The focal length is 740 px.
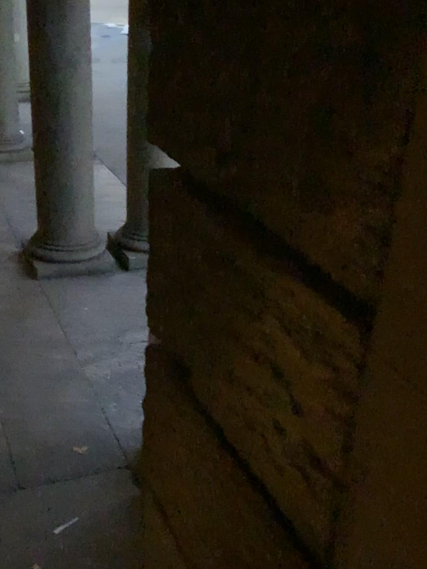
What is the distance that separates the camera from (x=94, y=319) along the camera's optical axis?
4.70 m

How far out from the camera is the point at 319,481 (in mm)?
1221

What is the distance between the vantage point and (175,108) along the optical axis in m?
1.61

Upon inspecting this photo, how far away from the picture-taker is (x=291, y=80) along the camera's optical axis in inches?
45.9

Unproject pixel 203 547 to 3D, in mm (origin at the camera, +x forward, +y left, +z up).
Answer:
(1792, 23, -642)

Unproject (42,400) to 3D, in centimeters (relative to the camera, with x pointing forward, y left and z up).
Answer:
(387, 90, -61)

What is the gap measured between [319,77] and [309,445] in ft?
1.94

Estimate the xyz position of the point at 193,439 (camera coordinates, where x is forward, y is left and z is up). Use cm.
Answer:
(176, 5, -37)

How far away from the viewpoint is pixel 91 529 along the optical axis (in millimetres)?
3003

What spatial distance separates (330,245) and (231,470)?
0.66 metres

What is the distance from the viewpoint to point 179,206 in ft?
5.61

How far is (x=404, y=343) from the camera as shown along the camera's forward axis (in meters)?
0.91

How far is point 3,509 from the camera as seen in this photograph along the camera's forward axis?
3.12 metres

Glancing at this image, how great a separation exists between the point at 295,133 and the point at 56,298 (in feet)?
13.0

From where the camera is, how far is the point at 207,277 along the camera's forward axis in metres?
1.60

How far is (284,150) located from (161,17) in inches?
23.3
